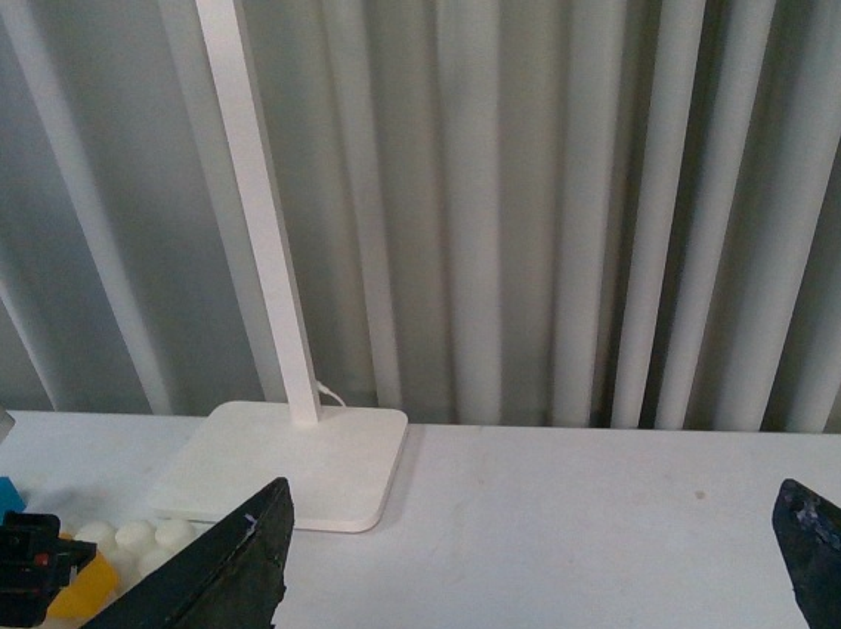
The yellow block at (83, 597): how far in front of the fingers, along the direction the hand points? 17.2 cm
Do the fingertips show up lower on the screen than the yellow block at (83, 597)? no
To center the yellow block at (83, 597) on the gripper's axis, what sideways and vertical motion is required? left by 26.0 cm, down by 25.0 cm
